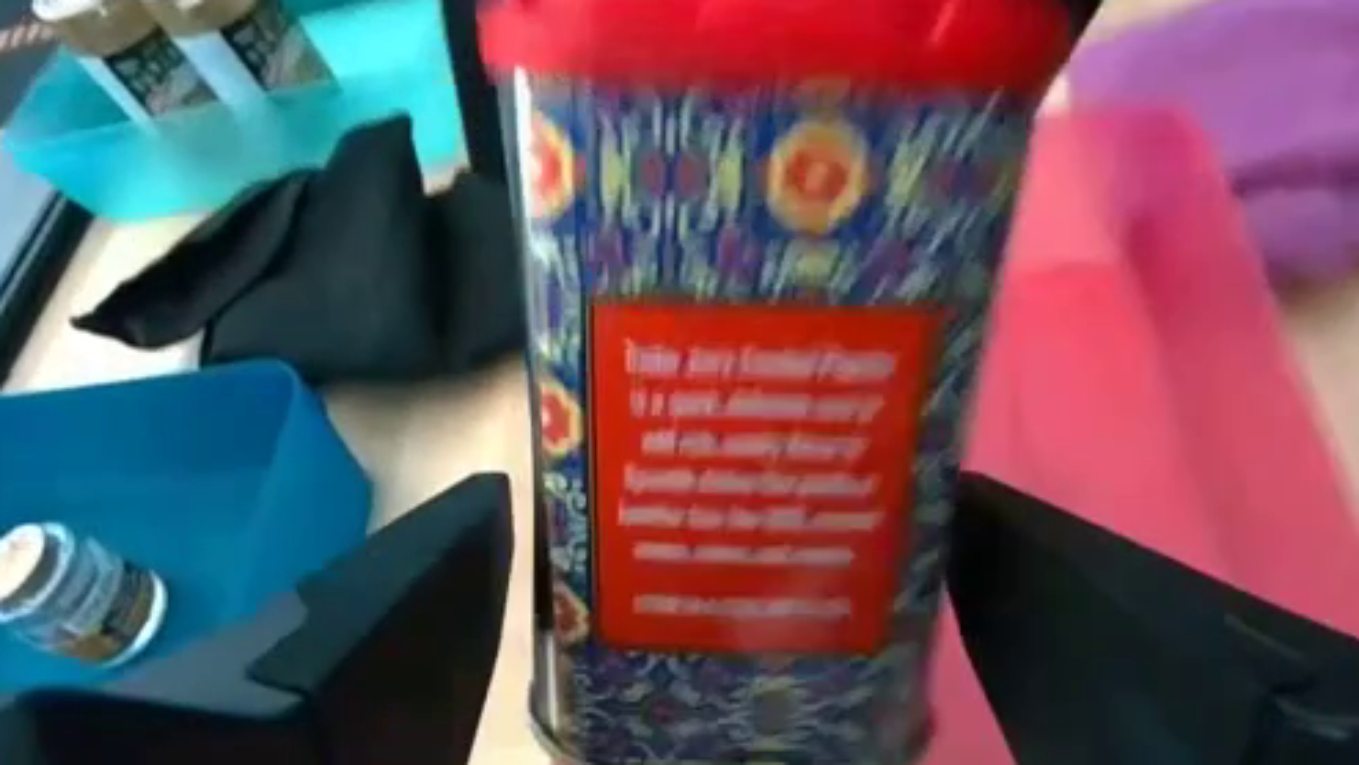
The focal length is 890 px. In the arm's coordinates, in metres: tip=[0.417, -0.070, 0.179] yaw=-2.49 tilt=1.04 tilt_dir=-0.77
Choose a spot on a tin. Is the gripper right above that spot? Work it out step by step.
Tin: at (755, 389)
Spot straight below the gripper: (718, 523)
Error right in the image ≈ 0.009 m
Error up in the image ≈ -0.004 m
Image right, in the arm's axes = (cos(yaw), sin(yaw)) = (cos(-2.49), sin(-2.49)) = (-0.795, -0.606)
Image up, in the arm's axes = (-sin(yaw), cos(yaw)) = (0.606, -0.795)
Move = error right × image right + error up × image up = 0.009 × (-0.795, -0.606) + (-0.004) × (0.606, -0.795) = (-0.010, -0.002) m
Goal = tip + move = (0.417, -0.070) + (-0.010, -0.002) = (0.407, -0.072) m
Distance to move = √((-0.010)² + (-0.002)²) = 0.010 m
Lined up (within 0.02 m)? 0.010 < 0.02, so yes
